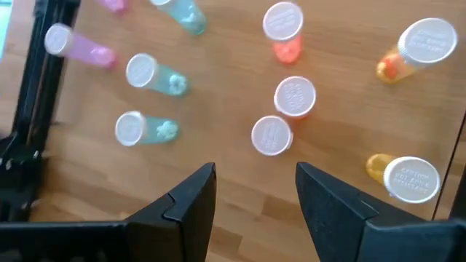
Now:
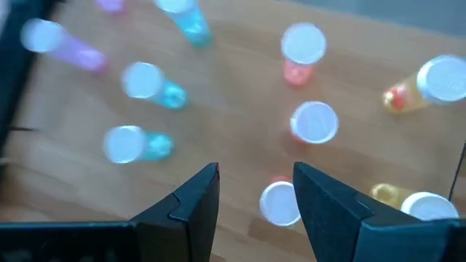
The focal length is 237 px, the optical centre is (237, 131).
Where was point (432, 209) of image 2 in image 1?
[412, 171]
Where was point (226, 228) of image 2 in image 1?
[240, 207]
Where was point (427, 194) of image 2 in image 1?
[410, 158]
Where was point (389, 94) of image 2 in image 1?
[382, 64]
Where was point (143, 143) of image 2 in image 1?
[144, 126]
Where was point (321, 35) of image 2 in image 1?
[298, 9]
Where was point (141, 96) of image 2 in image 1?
[139, 85]
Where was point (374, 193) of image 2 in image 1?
[369, 163]
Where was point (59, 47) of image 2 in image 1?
[71, 47]
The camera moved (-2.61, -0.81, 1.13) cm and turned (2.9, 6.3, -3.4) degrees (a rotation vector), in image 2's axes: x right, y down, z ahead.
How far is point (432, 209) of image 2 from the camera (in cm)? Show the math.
Same point in image 1: (412, 171)
Lens distortion: small
Without the rotation = (412, 171) rotated by (-2.9, -6.3, 3.4) degrees = (373, 189)
Parallax in x = 373 - 432 = -59 px
Pixels from centre = 373 - 237 = 136 px
Depth = (focal length × move right - pixels from centre × move ahead) / parallax = (237 × (-2.61) - 136 × 1.13) / (-59) = (-618.57 - 153.68) / (-59) = -772.25 / (-59) = 13.1 cm
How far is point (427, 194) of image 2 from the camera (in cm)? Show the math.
Same point in image 1: (410, 158)
Lens distortion: small
Without the rotation = (410, 158) rotated by (-2.9, -6.3, 3.4) degrees = (372, 177)
Parallax in x = 372 - 427 = -55 px
Pixels from centre = 372 - 237 = 135 px
Depth = (focal length × move right - pixels from centre × move ahead) / parallax = (237 × (-2.61) - 135 × 1.13) / (-55) = (-618.57 - 152.55) / (-55) = -771.12 / (-55) = 14.0 cm
